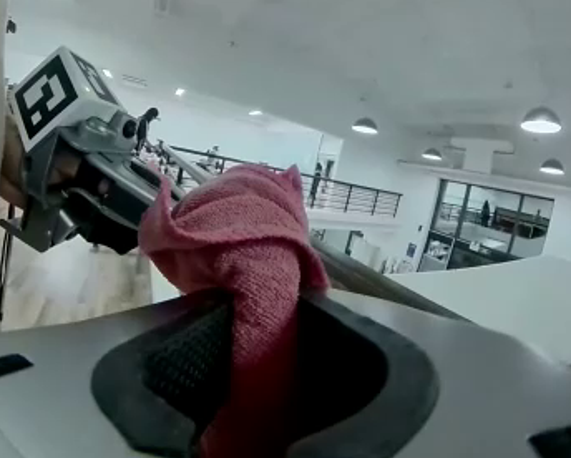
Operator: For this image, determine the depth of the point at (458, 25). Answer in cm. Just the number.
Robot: 250.3
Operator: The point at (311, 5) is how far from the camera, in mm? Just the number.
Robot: 2854
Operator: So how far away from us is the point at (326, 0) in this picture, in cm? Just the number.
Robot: 268.8
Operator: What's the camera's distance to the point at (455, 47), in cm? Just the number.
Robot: 298.0
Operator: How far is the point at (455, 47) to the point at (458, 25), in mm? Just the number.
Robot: 529
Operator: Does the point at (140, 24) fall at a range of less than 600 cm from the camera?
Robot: yes
